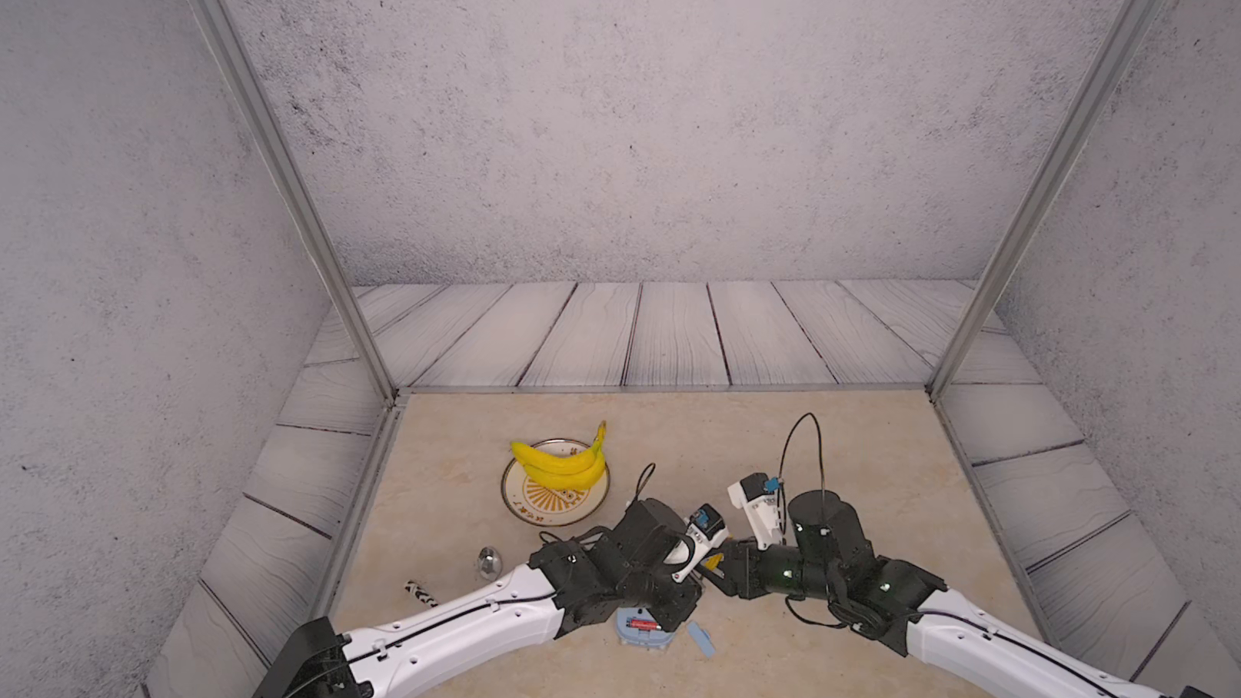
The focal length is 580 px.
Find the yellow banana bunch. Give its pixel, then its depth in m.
(572, 471), 1.041 m
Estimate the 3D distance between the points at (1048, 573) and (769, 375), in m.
0.61
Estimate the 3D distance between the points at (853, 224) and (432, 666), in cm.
93.1
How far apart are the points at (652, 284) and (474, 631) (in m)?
0.77
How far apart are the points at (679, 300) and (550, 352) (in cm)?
28.7
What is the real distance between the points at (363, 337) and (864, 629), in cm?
101.5
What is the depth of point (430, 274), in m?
1.07
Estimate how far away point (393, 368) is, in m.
1.24
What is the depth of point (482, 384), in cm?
127.5
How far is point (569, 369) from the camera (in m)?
1.24
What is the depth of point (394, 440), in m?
1.17
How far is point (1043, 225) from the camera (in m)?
0.96
